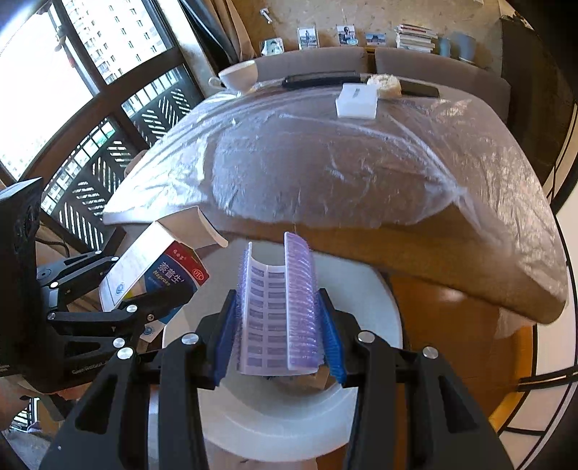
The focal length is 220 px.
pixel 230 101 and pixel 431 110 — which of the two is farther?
pixel 230 101

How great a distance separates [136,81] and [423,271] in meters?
1.535

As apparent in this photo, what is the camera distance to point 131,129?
0.928 metres

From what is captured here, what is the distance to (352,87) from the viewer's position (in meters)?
0.270

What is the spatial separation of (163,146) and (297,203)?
35.9 centimetres

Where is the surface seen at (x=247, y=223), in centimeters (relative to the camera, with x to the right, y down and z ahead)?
(-3.1, -2.0, 20.9)

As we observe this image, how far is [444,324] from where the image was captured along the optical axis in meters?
0.124

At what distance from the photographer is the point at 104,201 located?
0.992 metres

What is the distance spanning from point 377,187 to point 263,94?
1.160ft

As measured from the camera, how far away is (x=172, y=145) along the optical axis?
0.371 meters

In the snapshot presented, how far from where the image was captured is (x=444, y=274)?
0.133 meters

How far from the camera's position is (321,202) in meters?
0.198

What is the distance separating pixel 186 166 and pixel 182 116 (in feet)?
4.678

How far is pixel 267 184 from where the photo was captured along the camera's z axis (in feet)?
0.754

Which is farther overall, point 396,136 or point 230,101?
point 230,101

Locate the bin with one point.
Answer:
(274, 427)

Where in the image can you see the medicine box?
(155, 279)

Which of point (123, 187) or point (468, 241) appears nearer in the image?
point (468, 241)

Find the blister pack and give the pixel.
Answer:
(276, 303)

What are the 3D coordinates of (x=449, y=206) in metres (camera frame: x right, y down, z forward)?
(0.153, -0.035, 0.157)
